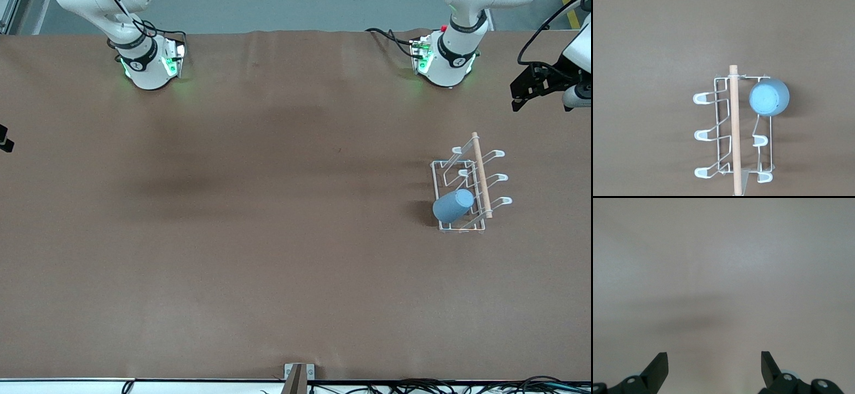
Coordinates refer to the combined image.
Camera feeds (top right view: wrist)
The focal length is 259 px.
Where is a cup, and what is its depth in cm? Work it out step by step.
Position in the image: (769, 98)
Edges: (769, 79), (769, 116)
Span in the image = 116 - 79 = 37 px
Actual span ≈ 6.7 cm
Distance from the camera = focal length × actual span / span in the image = 259 × 6.7 / 37 = 46.9 cm
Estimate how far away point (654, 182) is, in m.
0.662
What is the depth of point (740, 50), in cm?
59.6
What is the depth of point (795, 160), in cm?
63.2
